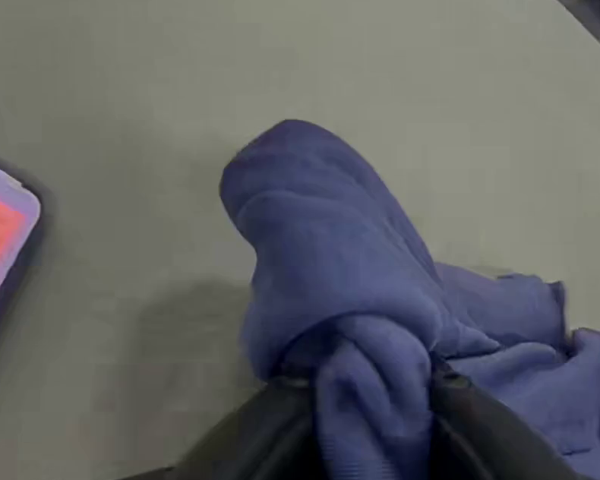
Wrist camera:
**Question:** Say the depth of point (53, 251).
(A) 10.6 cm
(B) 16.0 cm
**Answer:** B

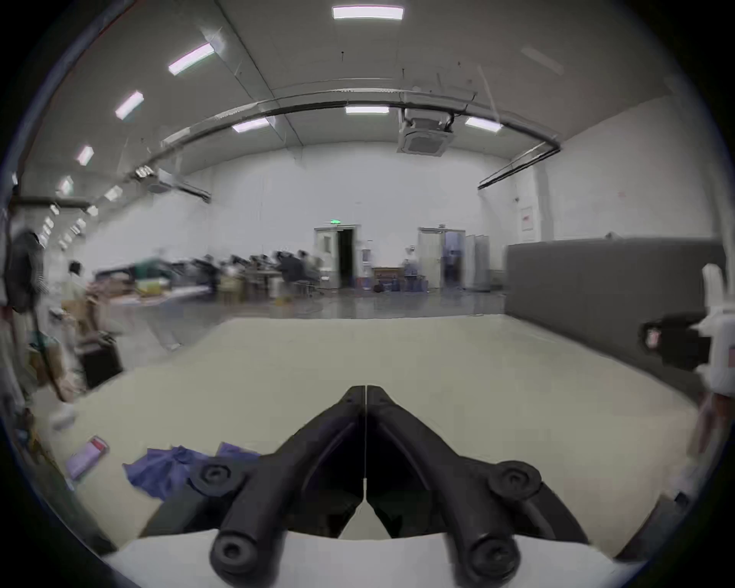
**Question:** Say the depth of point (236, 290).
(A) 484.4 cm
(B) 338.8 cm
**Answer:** A

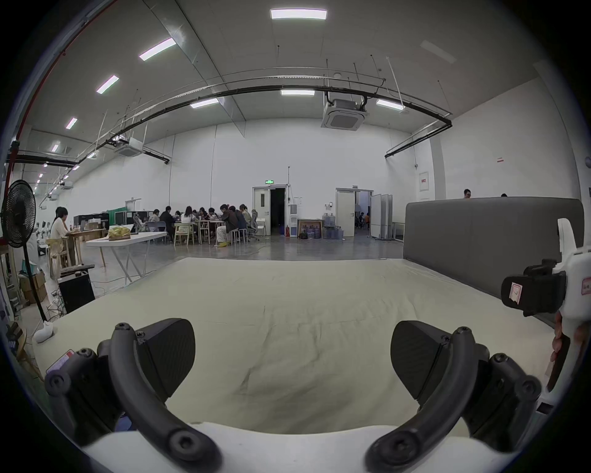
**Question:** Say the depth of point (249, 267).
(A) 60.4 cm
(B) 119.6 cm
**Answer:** B

